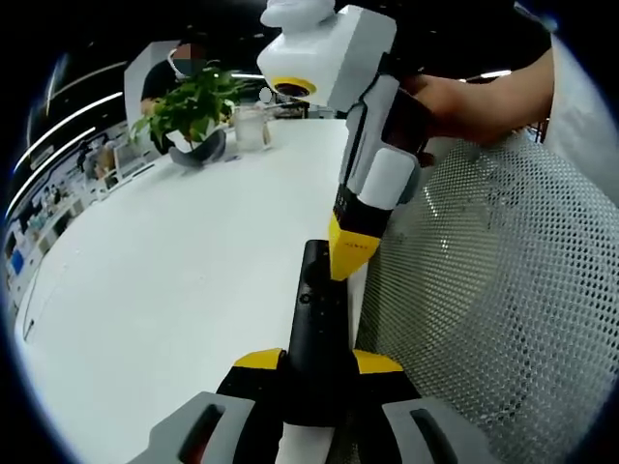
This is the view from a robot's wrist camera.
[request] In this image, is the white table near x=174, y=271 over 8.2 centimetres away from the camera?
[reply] yes
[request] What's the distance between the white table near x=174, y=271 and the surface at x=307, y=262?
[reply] 15.5 centimetres
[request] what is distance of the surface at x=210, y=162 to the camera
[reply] 48.0 centimetres
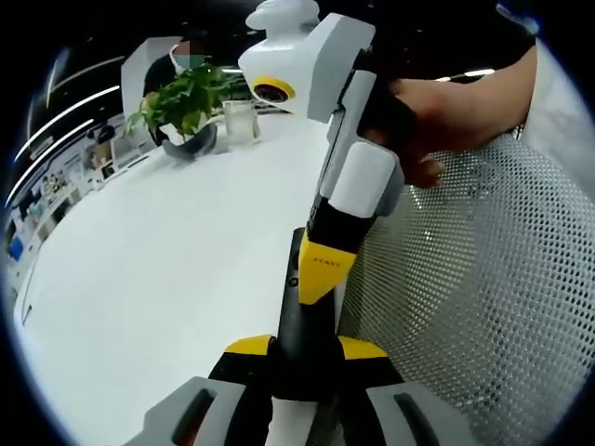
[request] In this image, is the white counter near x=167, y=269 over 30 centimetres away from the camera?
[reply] no
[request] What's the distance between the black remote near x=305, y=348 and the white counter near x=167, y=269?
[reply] 17.0 centimetres
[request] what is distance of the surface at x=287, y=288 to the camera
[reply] 12.4 centimetres
